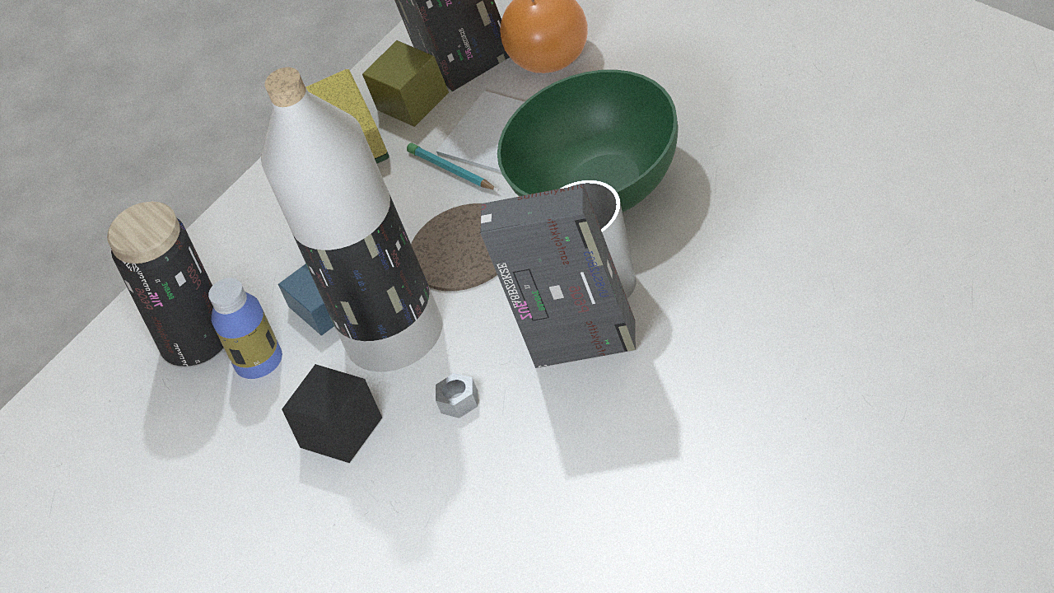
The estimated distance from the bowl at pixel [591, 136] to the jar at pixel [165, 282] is 41 cm.
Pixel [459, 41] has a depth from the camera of 374 cm.
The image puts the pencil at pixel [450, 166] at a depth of 370 cm.
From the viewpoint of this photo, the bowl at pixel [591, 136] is 367 cm away.
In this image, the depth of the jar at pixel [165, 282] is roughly 354 cm.
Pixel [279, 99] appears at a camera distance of 336 cm.
